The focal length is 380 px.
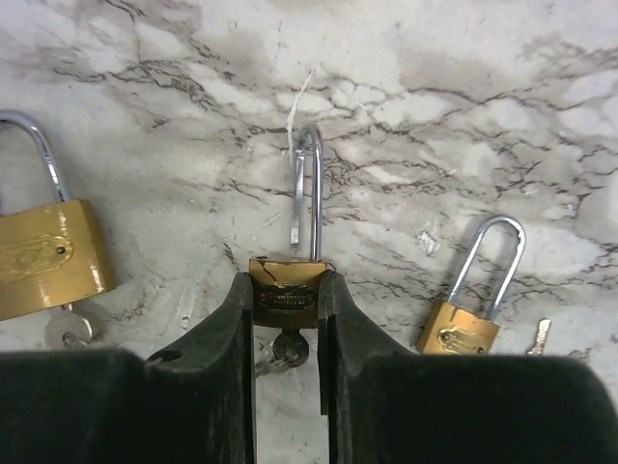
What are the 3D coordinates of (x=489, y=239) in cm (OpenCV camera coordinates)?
(8.4, 0.3, 17.8)

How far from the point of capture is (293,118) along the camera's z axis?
168 mm

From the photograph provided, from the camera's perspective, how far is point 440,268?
0.579 ft

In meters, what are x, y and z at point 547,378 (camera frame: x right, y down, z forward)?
(0.021, 0.013, 0.034)

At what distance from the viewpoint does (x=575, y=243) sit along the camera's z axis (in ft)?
0.596

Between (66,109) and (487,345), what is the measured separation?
210 millimetres

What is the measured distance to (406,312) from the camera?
0.577ft

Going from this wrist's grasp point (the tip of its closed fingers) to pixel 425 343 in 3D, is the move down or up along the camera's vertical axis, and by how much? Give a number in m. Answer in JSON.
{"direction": "down", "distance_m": 0.030}

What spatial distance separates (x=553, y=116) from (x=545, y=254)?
0.066m

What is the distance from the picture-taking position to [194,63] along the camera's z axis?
0.537 ft

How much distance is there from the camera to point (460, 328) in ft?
0.545

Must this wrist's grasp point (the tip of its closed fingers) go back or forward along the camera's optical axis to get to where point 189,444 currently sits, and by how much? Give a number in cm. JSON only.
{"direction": "back", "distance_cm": 11.6}

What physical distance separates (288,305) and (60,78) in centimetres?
14.0

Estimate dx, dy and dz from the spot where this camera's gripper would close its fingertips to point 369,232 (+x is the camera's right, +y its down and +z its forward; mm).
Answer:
(33, -19, 24)

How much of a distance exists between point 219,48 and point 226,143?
0.135 feet

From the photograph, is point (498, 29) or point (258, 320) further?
point (498, 29)

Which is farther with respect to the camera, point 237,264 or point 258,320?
point 237,264

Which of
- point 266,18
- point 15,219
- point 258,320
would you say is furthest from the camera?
point 266,18

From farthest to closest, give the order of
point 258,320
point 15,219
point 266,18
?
point 266,18
point 15,219
point 258,320

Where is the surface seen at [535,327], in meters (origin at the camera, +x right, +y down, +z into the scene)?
(0.108, 0.045, 0.182)

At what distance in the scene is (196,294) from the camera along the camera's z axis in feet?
0.550

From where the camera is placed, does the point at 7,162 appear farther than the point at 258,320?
Yes

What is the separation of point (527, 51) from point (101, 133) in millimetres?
196

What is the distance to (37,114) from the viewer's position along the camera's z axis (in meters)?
0.159

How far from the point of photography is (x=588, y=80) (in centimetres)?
17.9

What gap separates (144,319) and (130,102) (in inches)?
3.70

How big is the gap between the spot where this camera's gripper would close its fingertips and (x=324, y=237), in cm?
3.1
